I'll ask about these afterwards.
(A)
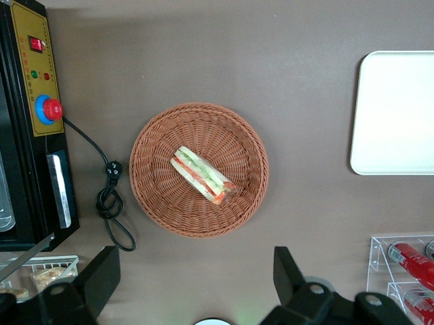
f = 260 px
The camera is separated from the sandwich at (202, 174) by 50.9 centimetres.
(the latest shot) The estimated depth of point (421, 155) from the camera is 59.1 centimetres.
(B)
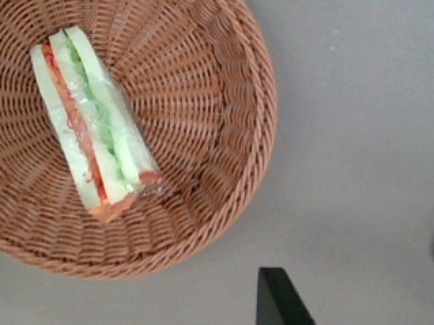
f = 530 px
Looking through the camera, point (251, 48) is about 38.7 centimetres away.
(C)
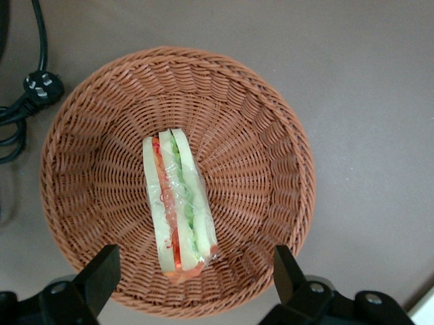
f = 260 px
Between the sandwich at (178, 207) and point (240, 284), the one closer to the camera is the sandwich at (178, 207).
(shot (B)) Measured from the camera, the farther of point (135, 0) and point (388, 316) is point (388, 316).
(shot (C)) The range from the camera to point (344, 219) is 33.1 centimetres.
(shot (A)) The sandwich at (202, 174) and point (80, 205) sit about 33.5 centimetres from each other.
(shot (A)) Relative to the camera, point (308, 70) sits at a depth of 55.6 centimetres.
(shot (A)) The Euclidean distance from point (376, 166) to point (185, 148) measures 43.2 centimetres.
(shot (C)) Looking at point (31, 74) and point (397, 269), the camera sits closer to point (31, 74).
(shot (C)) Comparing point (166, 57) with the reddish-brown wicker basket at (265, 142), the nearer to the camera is point (166, 57).
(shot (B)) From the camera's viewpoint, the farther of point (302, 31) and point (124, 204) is point (302, 31).
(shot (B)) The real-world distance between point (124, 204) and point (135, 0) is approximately 16.8 centimetres.
